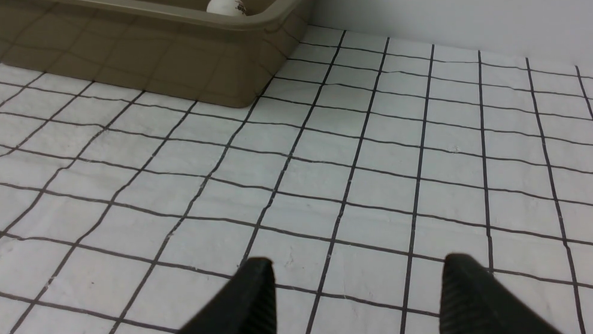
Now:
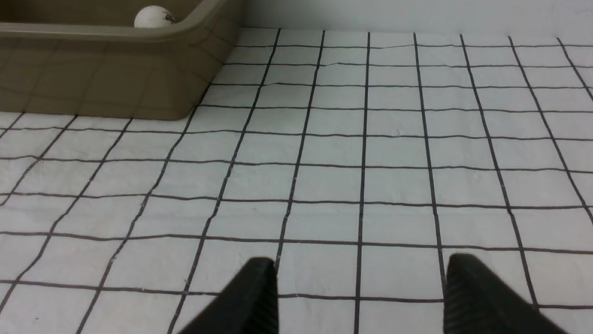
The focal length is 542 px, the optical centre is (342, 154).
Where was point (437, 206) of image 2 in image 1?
[491, 228]
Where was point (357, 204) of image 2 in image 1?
[410, 214]
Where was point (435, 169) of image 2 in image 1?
[491, 190]
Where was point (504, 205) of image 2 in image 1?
[560, 237]
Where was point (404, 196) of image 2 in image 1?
[458, 213]
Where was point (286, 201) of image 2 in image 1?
[340, 202]
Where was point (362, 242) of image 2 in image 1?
[412, 253]
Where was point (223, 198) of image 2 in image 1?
[278, 190]
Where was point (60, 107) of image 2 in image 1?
[129, 81]
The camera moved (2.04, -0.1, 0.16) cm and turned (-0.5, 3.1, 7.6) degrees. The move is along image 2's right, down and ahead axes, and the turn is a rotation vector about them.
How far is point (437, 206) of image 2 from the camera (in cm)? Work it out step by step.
Same point in image 1: (491, 228)
Lens distortion: small
Without the rotation = (491, 228) rotated by (0.5, -3.1, -7.6) degrees = (468, 204)
Disparity in x = 468 − 437 = 31 px
Pixels from centre = 468 − 342 = 126 px
Depth = (focal length × move right − pixels from centre × move ahead) ÷ disparity = (542 × 2.04 − 126 × 0.16) ÷ 31 = (1105.68 − 20.16) ÷ 31 = 1085.52 ÷ 31 = 35.0 cm
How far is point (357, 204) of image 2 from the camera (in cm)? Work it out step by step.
Same point in image 1: (410, 214)
Lens distortion: small
Without the rotation = (410, 214) rotated by (0.5, -3.1, -7.6) degrees = (387, 201)
Disparity in x = 387 − 357 = 30 px
Pixels from centre = 387 − 342 = 45 px
Depth = (focal length × move right − pixels from centre × move ahead) ÷ disparity = (542 × 2.04 − 45 × 0.16) ÷ 30 = (1105.68 − 7.2) ÷ 30 = 1098.48 ÷ 30 = 36.6 cm
